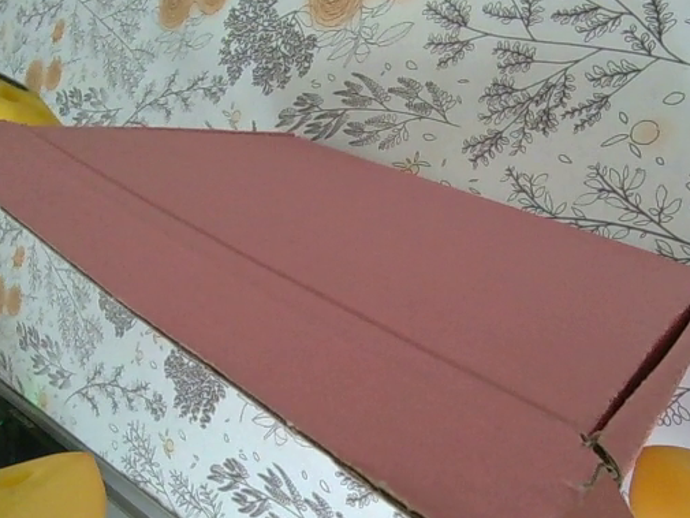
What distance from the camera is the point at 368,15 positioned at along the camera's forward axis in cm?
26.5

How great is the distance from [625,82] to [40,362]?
457mm

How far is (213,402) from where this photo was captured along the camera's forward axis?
307mm

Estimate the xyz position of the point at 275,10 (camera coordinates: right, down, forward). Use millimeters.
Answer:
(-39, -141, 307)

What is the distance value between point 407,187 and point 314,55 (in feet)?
0.42

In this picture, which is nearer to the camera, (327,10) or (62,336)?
(327,10)

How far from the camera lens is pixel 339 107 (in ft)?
0.89

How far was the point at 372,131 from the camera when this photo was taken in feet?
0.84

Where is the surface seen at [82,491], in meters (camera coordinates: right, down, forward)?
(-0.044, 0.039, 0.088)

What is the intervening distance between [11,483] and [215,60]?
0.991ft

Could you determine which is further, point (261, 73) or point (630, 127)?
point (261, 73)

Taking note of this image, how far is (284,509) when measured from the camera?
267 mm

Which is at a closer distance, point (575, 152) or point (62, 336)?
point (575, 152)

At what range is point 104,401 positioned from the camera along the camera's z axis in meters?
0.38

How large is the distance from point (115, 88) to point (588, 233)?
36.3 centimetres

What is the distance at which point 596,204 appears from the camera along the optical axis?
7.54 inches

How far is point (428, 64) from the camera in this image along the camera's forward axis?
0.791 ft

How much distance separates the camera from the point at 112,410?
37.0cm

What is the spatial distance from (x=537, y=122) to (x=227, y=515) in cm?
25.5

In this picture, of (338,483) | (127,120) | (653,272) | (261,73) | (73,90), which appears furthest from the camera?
(73,90)

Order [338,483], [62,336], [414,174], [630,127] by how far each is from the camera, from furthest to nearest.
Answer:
[62,336] → [338,483] → [414,174] → [630,127]

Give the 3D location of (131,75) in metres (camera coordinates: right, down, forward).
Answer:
(-0.155, -0.133, 0.395)

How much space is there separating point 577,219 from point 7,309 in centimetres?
49.4
